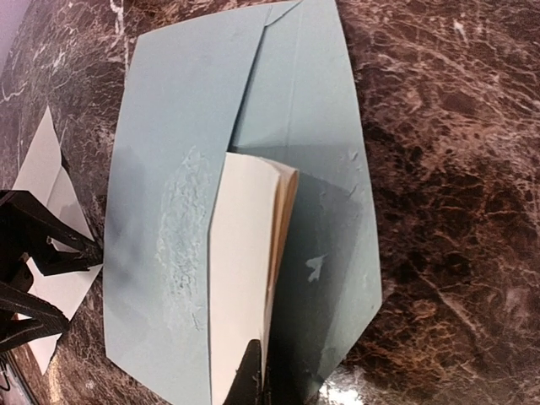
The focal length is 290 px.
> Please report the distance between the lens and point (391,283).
I'd estimate 92 mm.
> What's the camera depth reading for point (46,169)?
The depth is 213 mm.
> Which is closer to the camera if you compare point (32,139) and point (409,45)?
Point (409,45).
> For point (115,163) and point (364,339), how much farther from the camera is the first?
About 64 mm.
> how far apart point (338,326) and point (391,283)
Looks like 26 mm.
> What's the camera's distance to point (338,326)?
Somewhere near 100 mm.
